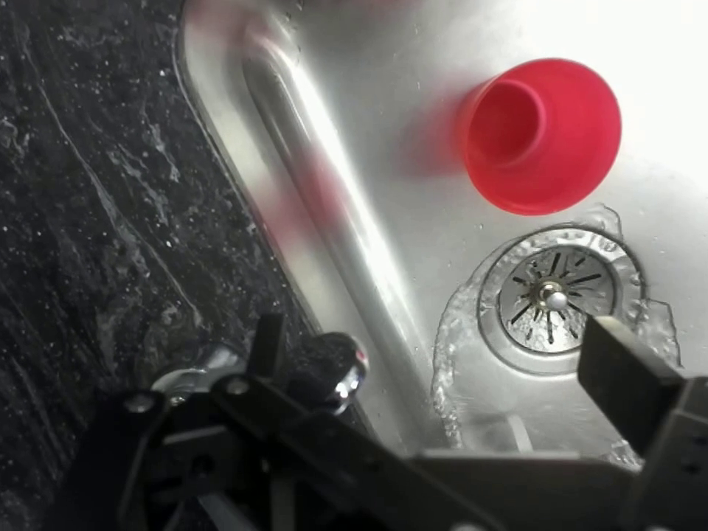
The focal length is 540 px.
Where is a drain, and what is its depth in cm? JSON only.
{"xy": [563, 277], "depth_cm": 40.1}
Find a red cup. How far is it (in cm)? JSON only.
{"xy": [540, 115], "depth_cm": 34.2}
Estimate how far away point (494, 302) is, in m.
0.398
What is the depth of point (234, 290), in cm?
24.1
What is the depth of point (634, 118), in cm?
34.8
